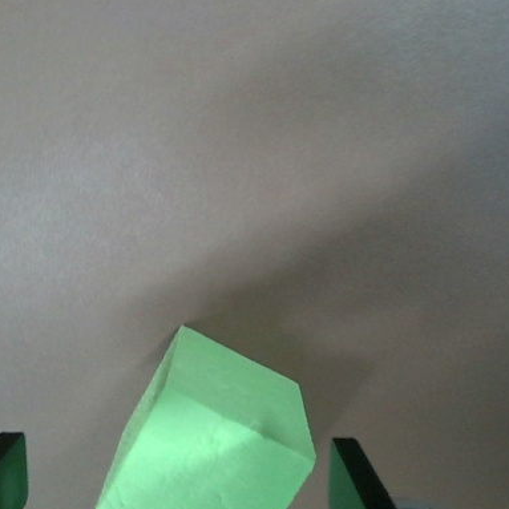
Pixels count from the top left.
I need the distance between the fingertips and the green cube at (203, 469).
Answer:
0.019 m
